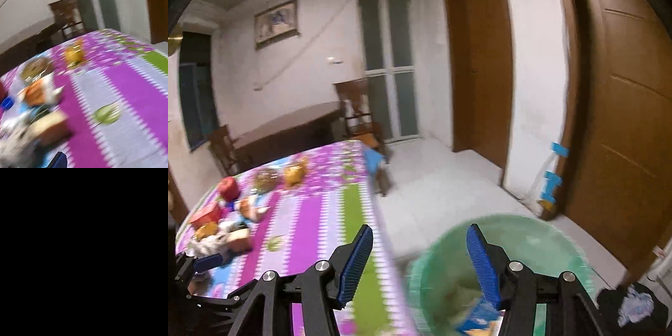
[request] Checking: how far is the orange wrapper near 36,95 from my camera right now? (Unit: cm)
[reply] 27.2 cm
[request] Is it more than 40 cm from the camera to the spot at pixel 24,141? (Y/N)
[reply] N
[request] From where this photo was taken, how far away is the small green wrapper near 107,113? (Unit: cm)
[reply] 20.7 cm
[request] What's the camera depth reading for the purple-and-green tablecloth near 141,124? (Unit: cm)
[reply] 17.1 cm
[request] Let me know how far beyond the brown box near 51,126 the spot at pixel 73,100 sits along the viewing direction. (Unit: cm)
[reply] 7.2 cm
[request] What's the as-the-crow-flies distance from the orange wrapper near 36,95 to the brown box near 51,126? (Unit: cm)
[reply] 10.2 cm
